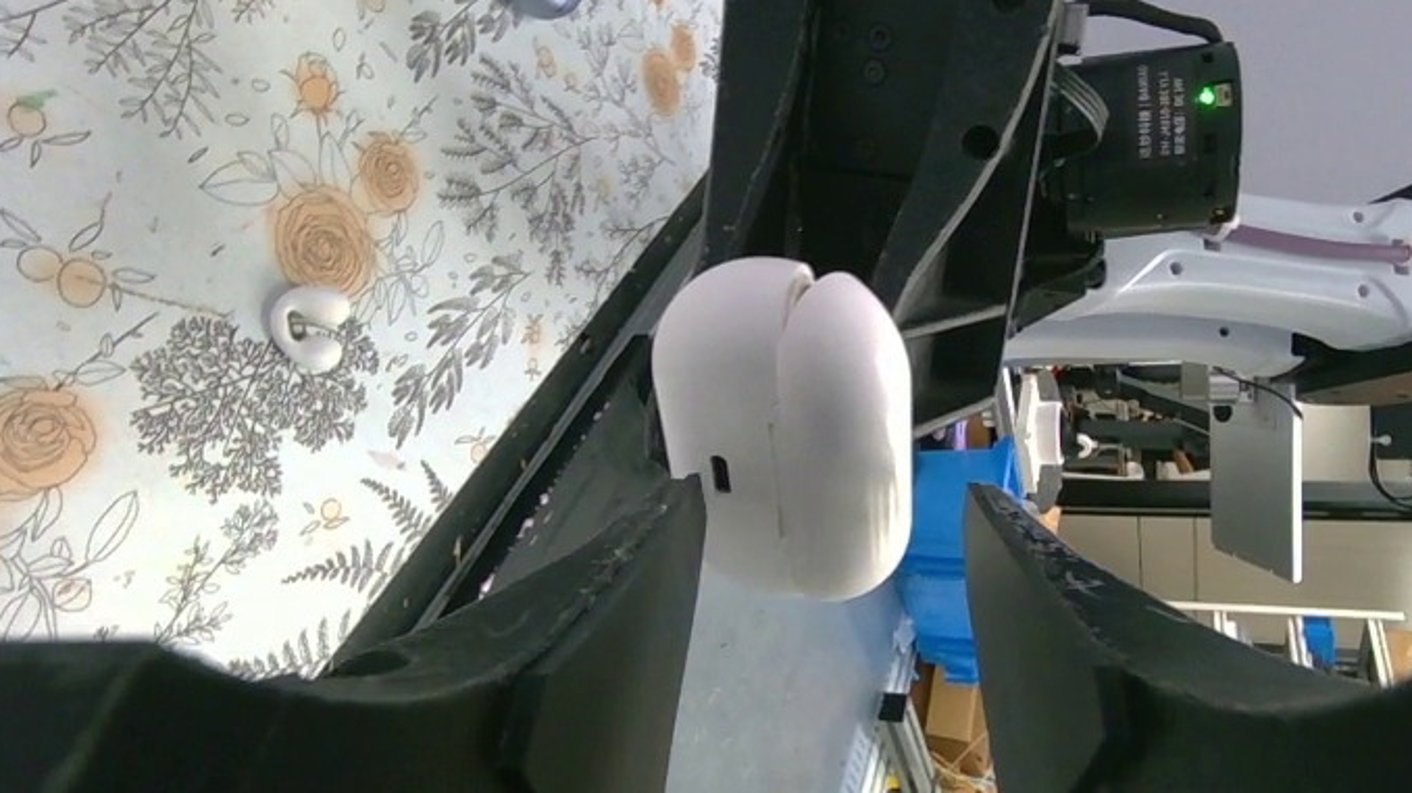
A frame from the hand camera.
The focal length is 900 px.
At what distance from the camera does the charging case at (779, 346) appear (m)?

0.134 m

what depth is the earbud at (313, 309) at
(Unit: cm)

29.4 cm

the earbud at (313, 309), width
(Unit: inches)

0.9 in

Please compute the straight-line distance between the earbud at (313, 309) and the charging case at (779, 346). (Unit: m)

0.231 m

